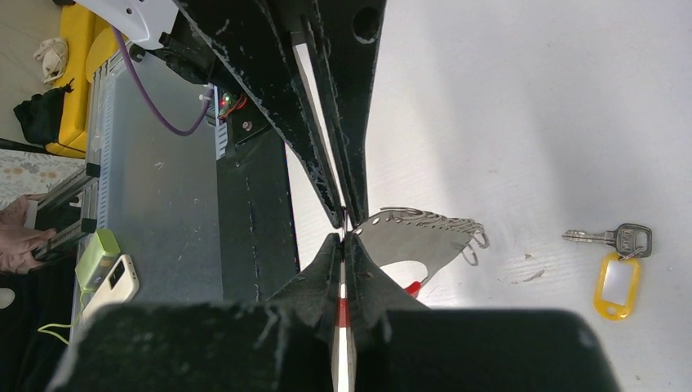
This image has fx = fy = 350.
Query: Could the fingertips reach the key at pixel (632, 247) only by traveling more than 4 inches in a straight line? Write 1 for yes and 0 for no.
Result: 1
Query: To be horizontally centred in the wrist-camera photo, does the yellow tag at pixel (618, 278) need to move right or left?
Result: left
